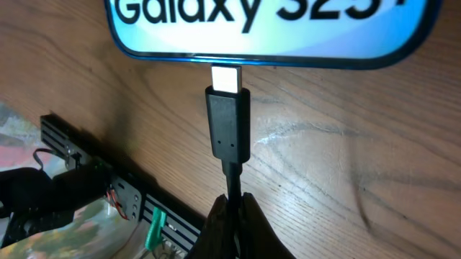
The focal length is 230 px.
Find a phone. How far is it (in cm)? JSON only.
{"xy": [351, 34], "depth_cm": 4.7}
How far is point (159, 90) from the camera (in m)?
0.32
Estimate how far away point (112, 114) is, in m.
0.38
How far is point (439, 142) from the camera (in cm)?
18.6
